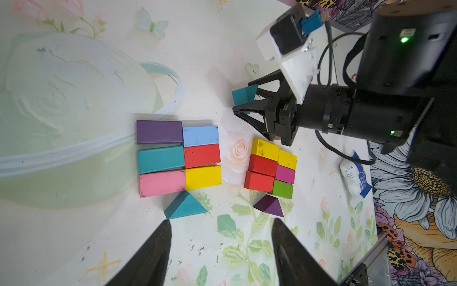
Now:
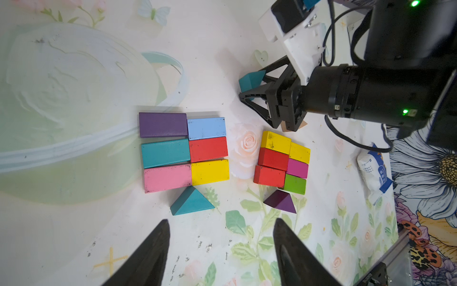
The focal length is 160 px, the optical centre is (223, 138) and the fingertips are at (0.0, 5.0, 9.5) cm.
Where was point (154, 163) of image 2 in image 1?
[150, 168]
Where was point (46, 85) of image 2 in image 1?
[46, 92]
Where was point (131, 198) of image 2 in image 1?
[126, 202]
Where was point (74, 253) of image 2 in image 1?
[69, 257]
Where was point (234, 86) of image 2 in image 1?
[227, 96]
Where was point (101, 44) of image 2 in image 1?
[101, 54]
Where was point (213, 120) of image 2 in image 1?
[207, 128]
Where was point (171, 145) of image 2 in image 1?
[166, 152]
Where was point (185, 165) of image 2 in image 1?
[179, 171]
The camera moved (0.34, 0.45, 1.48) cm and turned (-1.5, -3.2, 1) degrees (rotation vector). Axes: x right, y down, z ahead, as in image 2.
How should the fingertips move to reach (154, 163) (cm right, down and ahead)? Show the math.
Match in image 1: (150, 168)
Lens distortion: small
With the camera's turn undone = (150, 168) rotated by (1.5, 3.2, -1) degrees = (161, 164)
Shift in x = 161 − 154 = 7 px, too small to triangulate
Depth by eye ≈ 20.5 cm
Right of the camera ≈ -8.8 cm
Down from the camera ≈ 2.9 cm
Offset = (right, down, depth) − fingertips = (-8.8, 2.9, 20.5) − (0.0, 5.0, 9.5) = (-8.8, -2.1, 11.0) cm
Would the fingertips close on that exact spot? no
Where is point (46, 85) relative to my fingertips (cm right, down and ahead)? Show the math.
Match in image 1: (46, 92)
Lens distortion: small
With the camera's turn undone = (46, 92) rotated by (1.5, 3.2, -1) degrees = (63, 93)
Shift in x = 63 − 46 = 17 px
Pixels from centre = 63 − 223 = -160 px
Depth = (focal length × move right − pixels from centre × move ahead) ÷ shift = (160 × 0.34 − (-160) × 1.48) ÷ 17 = (54.4 − (-236.8)) ÷ 17 = 291.2 ÷ 17 = 17.1 cm
Right of the camera ≈ -19.0 cm
Down from the camera ≈ -5.3 cm
Offset = (right, down, depth) − fingertips = (-19.0, -5.3, 17.1) − (0.0, 5.0, 9.5) = (-19.0, -10.3, 7.6) cm
Would the fingertips close on that exact spot? no
